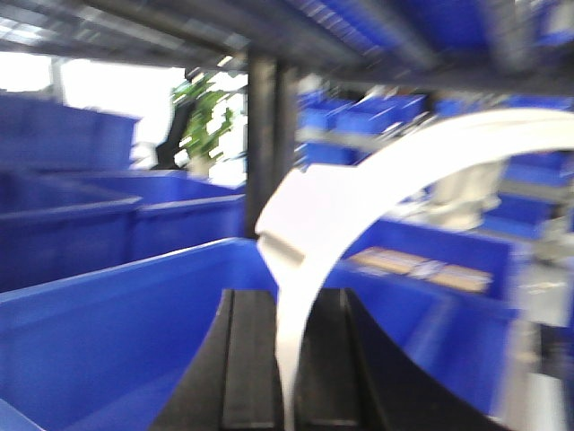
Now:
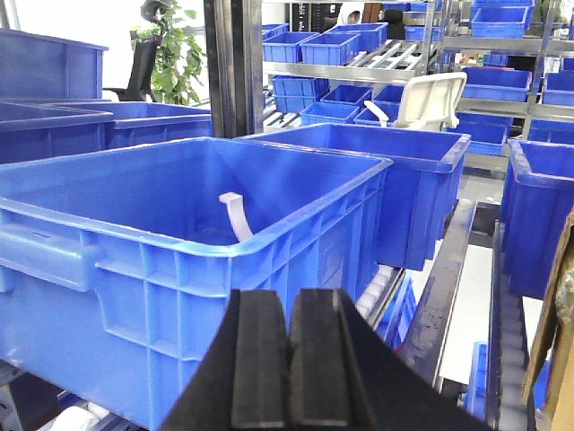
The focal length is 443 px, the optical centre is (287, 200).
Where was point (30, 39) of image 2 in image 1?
[68, 107]
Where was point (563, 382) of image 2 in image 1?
out of view
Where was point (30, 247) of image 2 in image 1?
out of view
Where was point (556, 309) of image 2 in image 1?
out of view
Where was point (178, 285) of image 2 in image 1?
out of view
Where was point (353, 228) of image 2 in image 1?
hidden
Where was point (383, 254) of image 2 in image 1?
hidden
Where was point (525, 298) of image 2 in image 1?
out of view
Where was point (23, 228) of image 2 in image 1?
out of view
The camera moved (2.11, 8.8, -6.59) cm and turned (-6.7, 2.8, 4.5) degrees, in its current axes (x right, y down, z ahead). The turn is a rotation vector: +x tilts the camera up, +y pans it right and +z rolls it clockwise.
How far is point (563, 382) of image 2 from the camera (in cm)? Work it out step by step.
In image 1: out of view, so can't triangulate
Depth ≈ 29.6 cm
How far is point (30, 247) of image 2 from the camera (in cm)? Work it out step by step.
In image 1: out of view, so can't triangulate
Depth ≈ 30.0 cm
